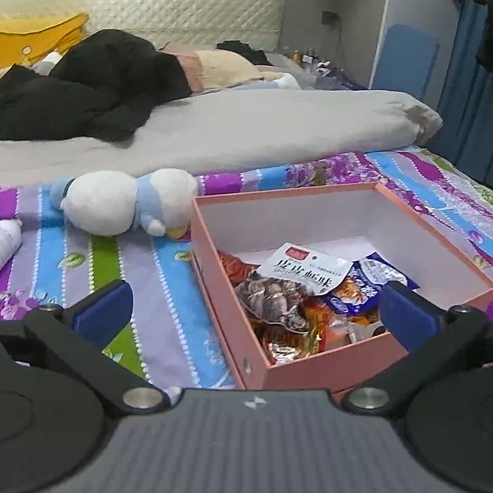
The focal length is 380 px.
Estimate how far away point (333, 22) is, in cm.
226.3
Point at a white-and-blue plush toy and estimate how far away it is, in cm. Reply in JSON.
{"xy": [102, 202], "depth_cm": 56.4}
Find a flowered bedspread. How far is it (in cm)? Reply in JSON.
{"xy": [170, 343], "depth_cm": 45.6}
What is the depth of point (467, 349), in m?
0.076
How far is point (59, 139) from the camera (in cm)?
80.6
